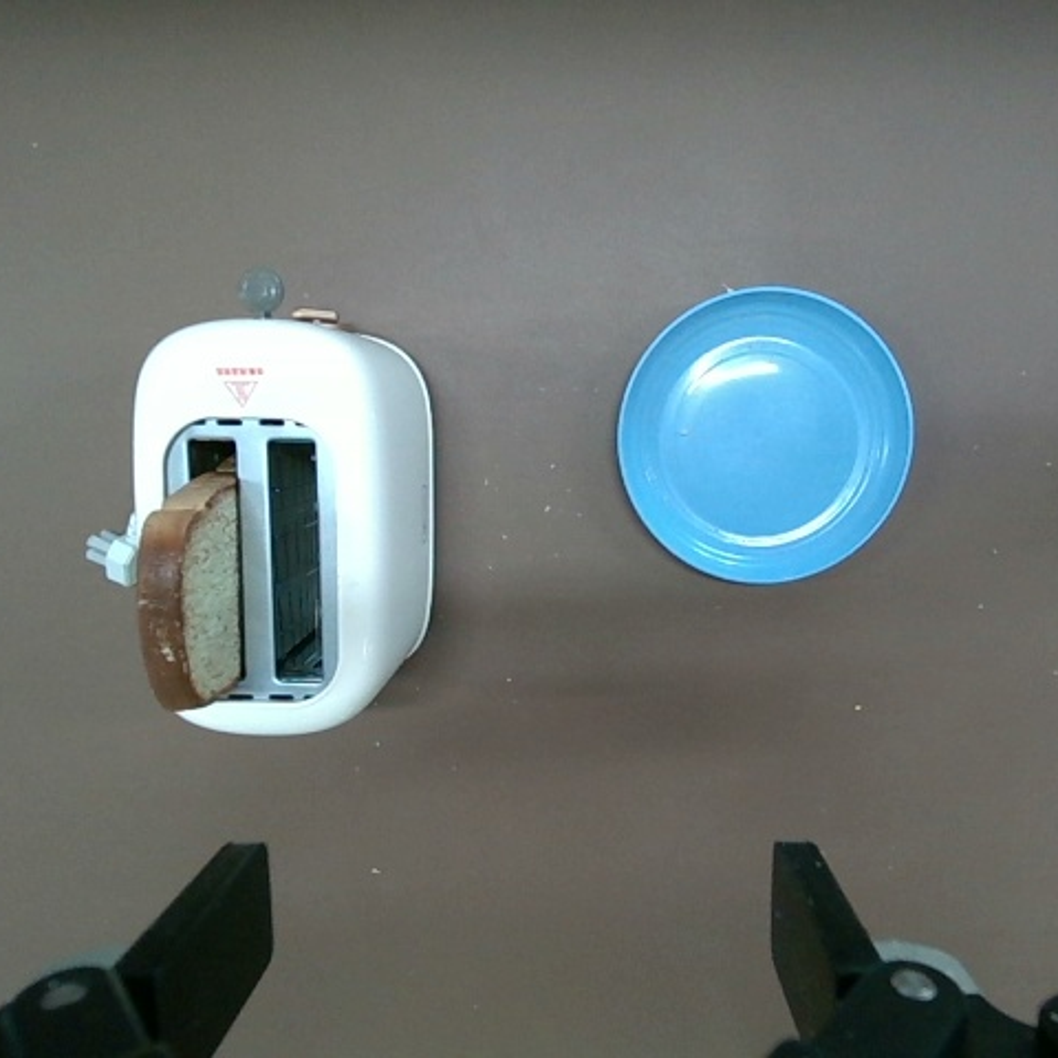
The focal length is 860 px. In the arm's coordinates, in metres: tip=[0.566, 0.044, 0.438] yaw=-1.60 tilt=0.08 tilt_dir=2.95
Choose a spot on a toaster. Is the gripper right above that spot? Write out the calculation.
Toaster: at (362, 441)
Where the gripper would land: (573, 520)
Error right in the image ≈ -0.105 m
Error up in the image ≈ 0.066 m
Image right, in the arm's axes = (cos(yaw), sin(yaw)) = (cos(-1.60), sin(-1.60)) = (-0.029, -1.000)
Image up, in the arm's axes = (-sin(yaw), cos(yaw)) = (1.000, -0.029)
Move = error right × image right + error up × image up = -0.105 × (-0.029, -1.000) + 0.066 × (1.000, -0.029) = (0.069, 0.103) m
New position = tip + move = (0.566, 0.044) + (0.069, 0.103) = (0.635, 0.147) m
Distance to move = √(0.069² + 0.103²) = 0.124 m
Lined up (within 0.02 m)? 0.124 ≥ 0.02, so no
